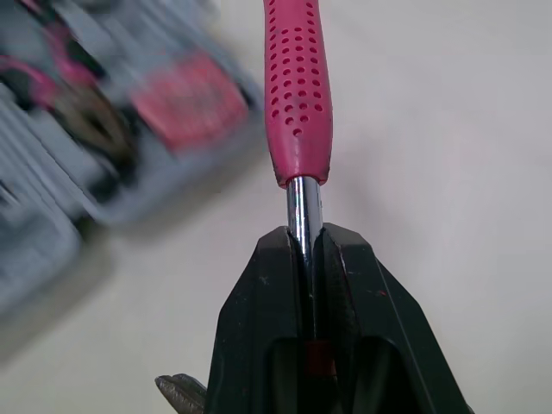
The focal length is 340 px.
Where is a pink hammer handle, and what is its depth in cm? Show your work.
Pixel: (297, 105)
Edge pixels: (266, 93), (330, 92)
Size in pixels = sqrt((330 - 266)^2 + (93 - 92)^2) = 64 px
Real size ≈ 2.0 cm
Distance from the camera = focal length * real size / size in pixels = 340 * 2.0 / 64 = 10.6 cm
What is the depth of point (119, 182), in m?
0.174
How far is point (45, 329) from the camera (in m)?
0.150
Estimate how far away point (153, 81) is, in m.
0.201
